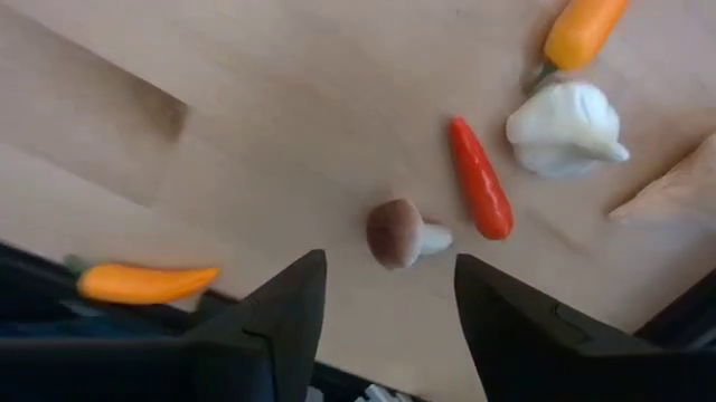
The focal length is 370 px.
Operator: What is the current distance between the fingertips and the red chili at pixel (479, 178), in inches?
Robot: roughly 2.1 in
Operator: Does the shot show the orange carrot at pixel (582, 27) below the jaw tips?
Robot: No.
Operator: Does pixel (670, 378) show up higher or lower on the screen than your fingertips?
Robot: Pixel (670, 378) is lower in the photo.
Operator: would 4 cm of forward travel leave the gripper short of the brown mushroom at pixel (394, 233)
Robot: no
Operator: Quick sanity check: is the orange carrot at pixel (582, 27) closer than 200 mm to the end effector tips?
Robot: yes
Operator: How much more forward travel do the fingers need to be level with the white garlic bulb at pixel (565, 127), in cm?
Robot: Roughly 2.8 cm.
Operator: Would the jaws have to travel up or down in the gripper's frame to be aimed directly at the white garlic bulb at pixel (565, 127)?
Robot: Shift up.
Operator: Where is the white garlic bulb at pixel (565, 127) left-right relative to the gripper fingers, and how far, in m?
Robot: I'd say 0.059 m right.
